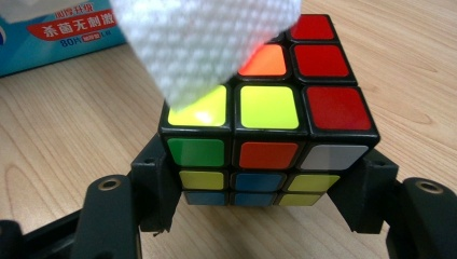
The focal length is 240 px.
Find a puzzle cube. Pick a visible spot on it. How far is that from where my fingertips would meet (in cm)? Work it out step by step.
Where the fingertips would meet: at (246, 142), depth ~ 11.2 cm
Puzzle cube: at (266, 114), depth ~ 5.5 cm
Ahead = object depth - fingertip depth = 5.5 - 11.2 = -5.7 cm
Right of the fingertips ~ 0.0 cm
Down from the fingertips ~ -1.0 cm
Distance = sqrt(ahead**2 + right**2 + down**2) = sqrt((-5.7)**2 + 0.0**2 + (-1.0)**2) = 5.8 cm
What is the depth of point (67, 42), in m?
0.176
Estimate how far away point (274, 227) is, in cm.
11.9
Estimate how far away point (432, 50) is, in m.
0.217
